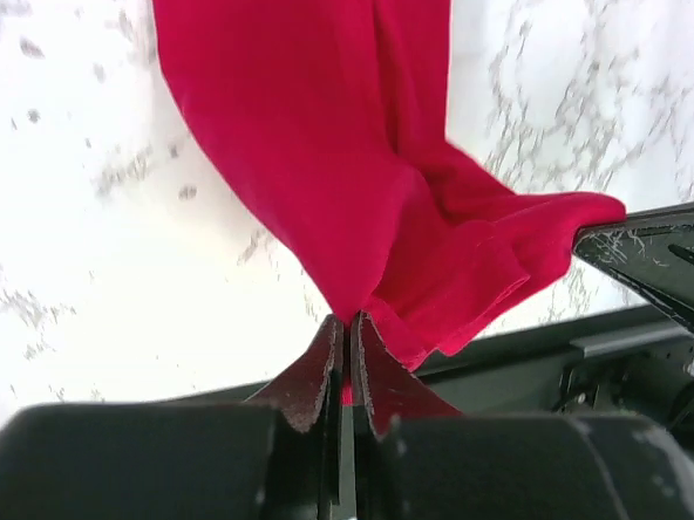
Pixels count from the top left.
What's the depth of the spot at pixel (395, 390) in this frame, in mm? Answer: ~84 mm
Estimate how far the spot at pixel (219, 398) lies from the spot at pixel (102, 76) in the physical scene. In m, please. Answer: ~0.217 m
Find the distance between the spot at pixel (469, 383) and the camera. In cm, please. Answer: ~41.1 cm
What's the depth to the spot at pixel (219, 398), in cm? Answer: ~32.5 cm
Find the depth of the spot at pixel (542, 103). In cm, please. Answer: ~36.7 cm
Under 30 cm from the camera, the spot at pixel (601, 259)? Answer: Yes
